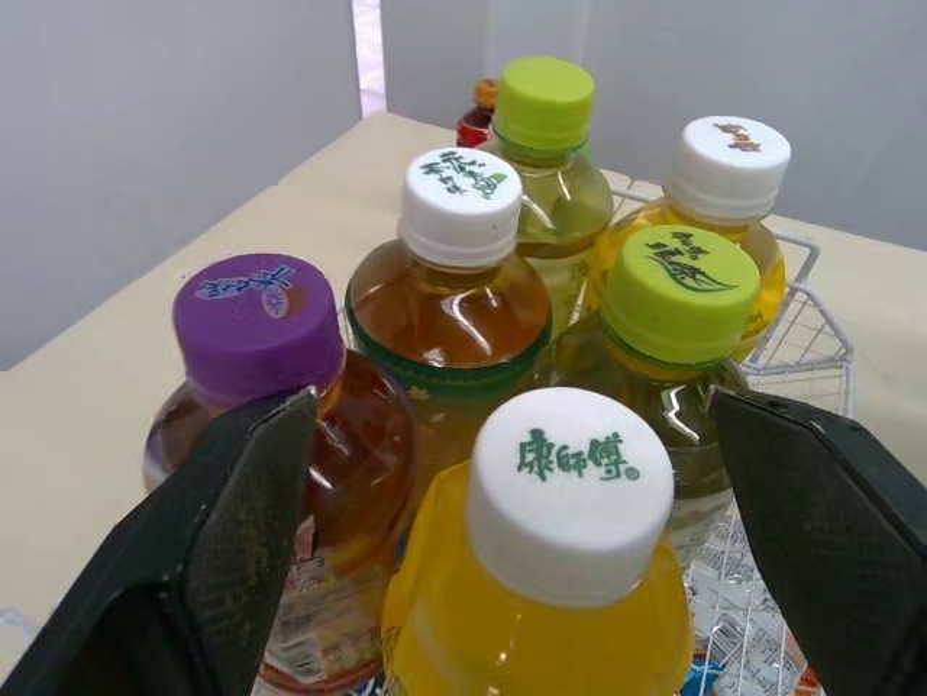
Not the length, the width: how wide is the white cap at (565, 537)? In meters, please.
Side to side, the width of the white cap at (565, 537) is about 0.027 meters.
